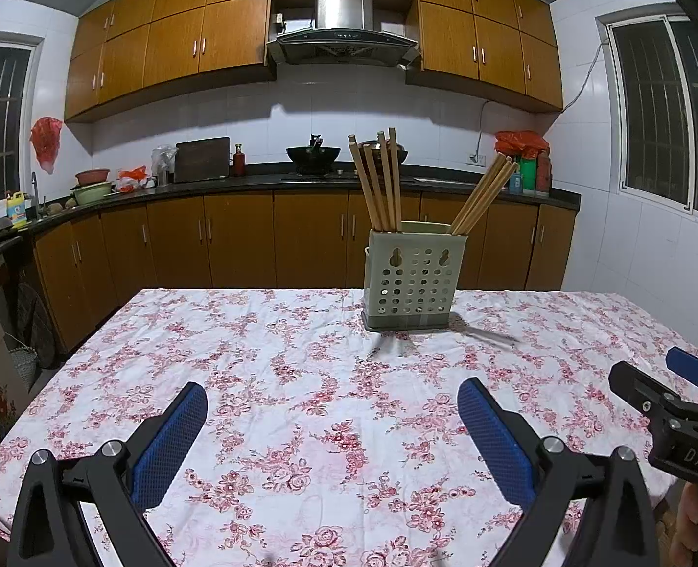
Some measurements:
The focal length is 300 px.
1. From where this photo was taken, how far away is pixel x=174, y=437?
7.6 centimeters
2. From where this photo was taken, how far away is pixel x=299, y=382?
30.9 centimeters
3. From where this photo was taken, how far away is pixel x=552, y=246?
163.8 centimeters
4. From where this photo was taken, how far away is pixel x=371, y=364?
34.5 centimeters
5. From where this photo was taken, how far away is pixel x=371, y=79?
171.1 centimeters
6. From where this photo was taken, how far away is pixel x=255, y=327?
40.6 centimeters
